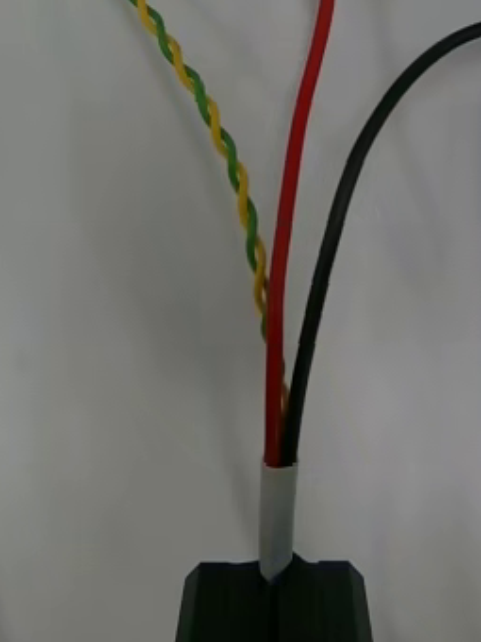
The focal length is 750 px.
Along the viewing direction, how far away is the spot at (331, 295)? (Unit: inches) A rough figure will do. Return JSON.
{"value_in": 5}
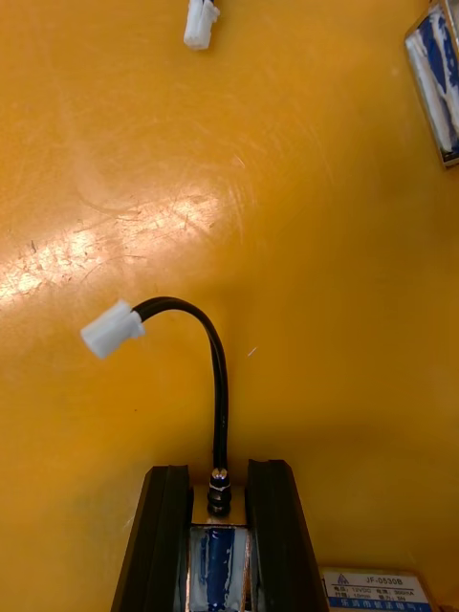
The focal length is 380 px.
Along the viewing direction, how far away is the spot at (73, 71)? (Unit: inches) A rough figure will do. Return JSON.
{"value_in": 3}
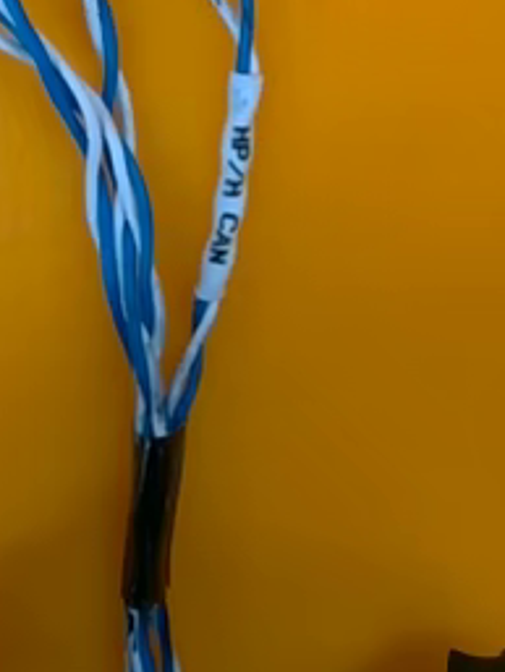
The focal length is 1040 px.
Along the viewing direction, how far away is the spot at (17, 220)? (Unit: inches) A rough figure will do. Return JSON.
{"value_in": 4}
